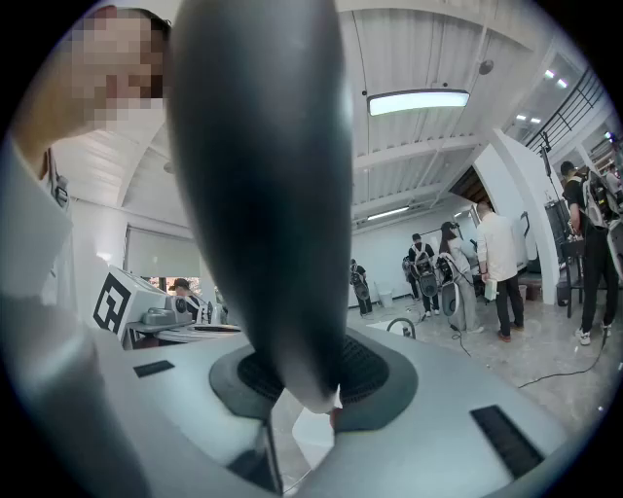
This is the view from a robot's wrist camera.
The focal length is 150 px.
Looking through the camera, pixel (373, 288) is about 15.4 feet away.
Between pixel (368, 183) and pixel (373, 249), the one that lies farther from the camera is pixel (373, 249).
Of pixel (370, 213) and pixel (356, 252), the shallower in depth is pixel (370, 213).
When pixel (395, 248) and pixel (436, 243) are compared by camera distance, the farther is pixel (395, 248).
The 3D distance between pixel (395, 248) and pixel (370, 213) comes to 5.4 feet.
